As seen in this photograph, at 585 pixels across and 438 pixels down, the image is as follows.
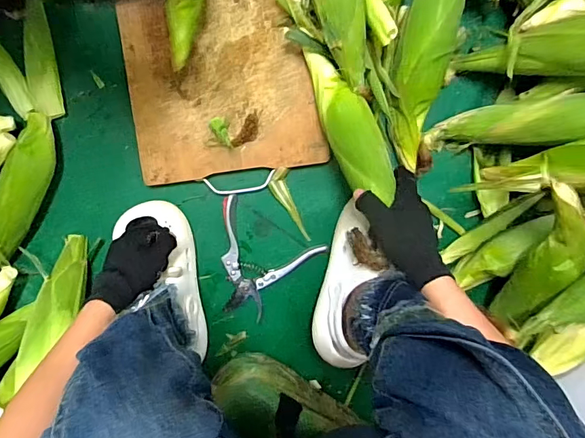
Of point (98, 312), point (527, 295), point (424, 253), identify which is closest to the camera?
point (98, 312)

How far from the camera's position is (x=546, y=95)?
0.62 m

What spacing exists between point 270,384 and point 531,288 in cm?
36.4

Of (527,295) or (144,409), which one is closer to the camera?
(144,409)

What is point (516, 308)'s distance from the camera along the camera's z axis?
628 mm

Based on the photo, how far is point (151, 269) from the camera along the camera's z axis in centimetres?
51.9

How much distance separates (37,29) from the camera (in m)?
0.58

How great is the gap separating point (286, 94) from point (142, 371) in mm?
469

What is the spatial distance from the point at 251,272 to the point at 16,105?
42.7 cm

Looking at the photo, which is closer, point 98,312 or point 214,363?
point 98,312

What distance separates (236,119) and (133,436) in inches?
19.38

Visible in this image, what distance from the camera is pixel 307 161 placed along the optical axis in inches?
25.60

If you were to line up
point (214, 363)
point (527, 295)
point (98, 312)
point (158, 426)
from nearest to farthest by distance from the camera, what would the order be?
point (158, 426) < point (98, 312) < point (527, 295) < point (214, 363)

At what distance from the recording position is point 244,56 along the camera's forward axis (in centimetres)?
62.2

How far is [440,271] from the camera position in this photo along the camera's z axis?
0.50 metres

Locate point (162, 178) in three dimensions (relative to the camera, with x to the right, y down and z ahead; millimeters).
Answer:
(-198, -61, 634)

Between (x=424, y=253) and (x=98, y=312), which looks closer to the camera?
(x=98, y=312)

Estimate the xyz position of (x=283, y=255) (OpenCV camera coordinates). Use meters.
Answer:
(-0.018, 0.058, 0.677)

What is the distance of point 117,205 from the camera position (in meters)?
0.65

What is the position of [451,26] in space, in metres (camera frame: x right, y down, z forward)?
(0.199, -0.247, 0.584)

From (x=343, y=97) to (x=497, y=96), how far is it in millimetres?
248

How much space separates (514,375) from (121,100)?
0.59m

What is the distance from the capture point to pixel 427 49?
0.58m
